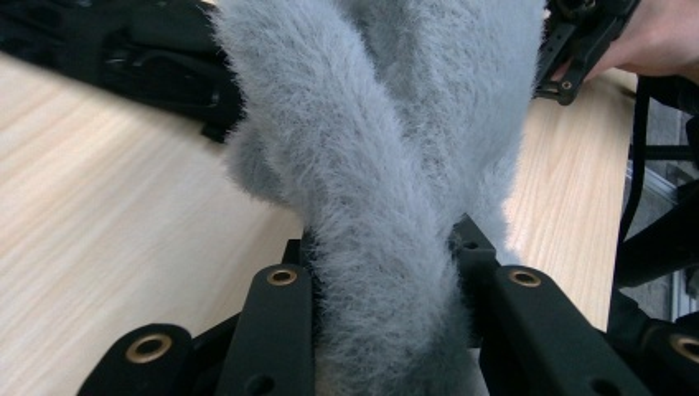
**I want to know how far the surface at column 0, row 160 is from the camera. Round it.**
roughly 7 in

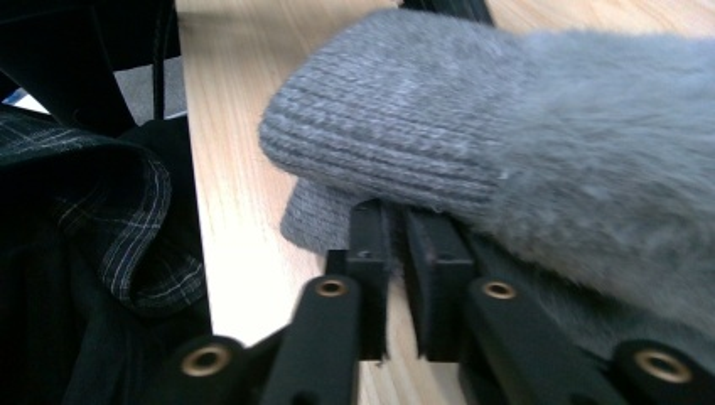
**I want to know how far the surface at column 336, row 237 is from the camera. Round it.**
roughly 5 in

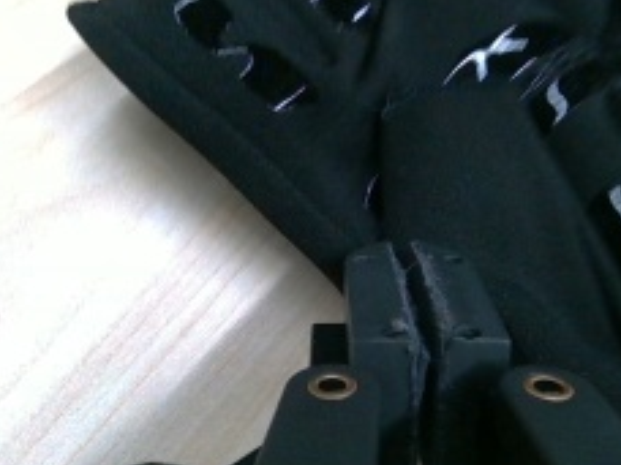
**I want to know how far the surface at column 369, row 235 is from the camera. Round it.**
roughly 4 in

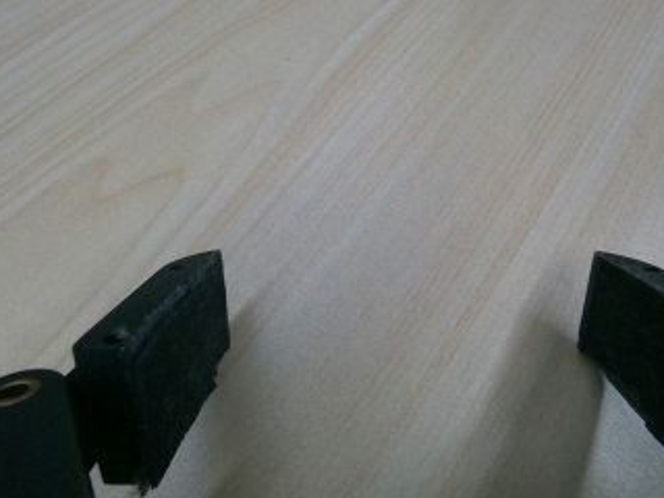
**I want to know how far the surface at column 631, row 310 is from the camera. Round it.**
roughly 3 in

